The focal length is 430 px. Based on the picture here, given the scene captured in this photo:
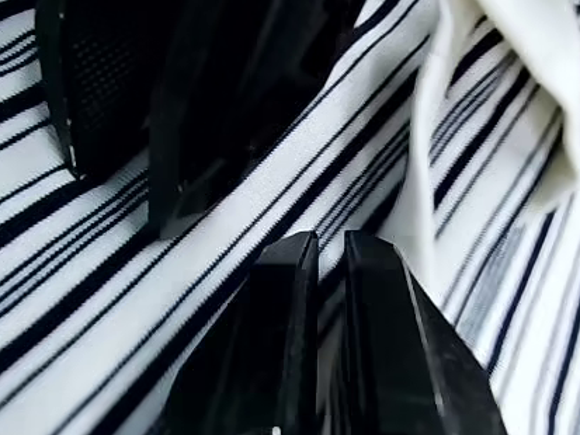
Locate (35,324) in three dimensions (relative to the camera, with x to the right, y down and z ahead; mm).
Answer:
(-45, 19, 83)

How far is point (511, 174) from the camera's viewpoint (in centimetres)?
12.3

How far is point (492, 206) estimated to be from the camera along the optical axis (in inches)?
4.64

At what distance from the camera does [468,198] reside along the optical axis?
4.60 inches

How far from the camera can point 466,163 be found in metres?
0.121

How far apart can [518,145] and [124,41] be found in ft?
0.365

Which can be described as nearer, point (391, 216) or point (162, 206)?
point (162, 206)

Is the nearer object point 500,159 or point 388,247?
point 388,247

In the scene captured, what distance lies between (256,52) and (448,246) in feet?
0.241

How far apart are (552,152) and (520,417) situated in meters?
0.081

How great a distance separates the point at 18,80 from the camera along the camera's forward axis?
10.1 cm

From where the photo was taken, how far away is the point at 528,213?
0.395 feet

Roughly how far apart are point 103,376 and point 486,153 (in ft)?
0.369

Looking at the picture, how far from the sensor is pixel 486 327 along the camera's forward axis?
10.3 centimetres

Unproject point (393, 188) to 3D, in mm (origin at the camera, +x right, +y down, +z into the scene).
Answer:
(29, -8, 115)

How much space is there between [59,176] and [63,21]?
0.031 metres

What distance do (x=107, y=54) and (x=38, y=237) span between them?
0.038m

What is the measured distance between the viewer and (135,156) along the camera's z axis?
0.331ft

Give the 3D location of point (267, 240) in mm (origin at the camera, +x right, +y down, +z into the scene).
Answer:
(-5, 5, 102)

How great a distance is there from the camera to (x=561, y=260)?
0.387ft

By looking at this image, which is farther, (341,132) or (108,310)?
(341,132)
